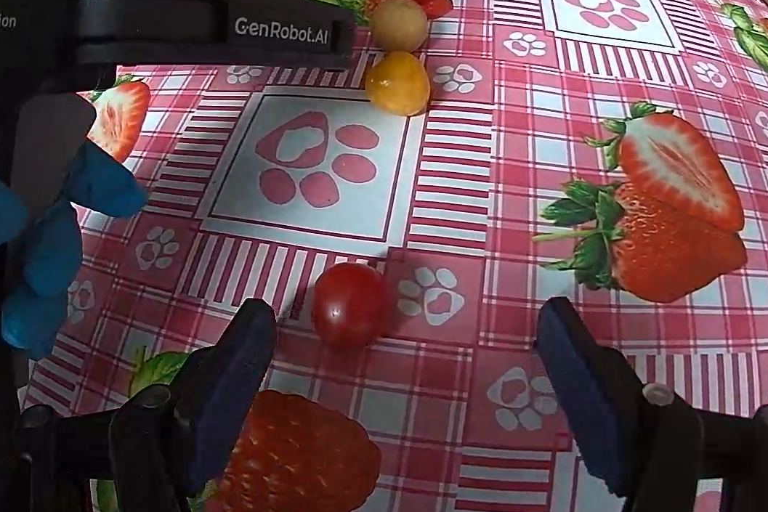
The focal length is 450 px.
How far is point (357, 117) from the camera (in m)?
0.171
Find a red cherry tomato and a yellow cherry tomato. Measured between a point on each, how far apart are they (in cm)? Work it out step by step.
Red cherry tomato: at (349, 296), depth ≈ 11.2 cm
Yellow cherry tomato: at (397, 86), depth ≈ 15.6 cm
Difference in the image plane ≈ 6.5 cm
Depth difference = 15.6 - 11.2 = 4.4 cm
Straight-line distance = √(difference in the image plane² + depth difference²) = √(6.5² + 4.4²) = 7.8 cm
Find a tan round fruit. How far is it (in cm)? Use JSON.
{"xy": [397, 17], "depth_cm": 17.6}
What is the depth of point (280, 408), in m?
0.111
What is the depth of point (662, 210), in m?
0.139
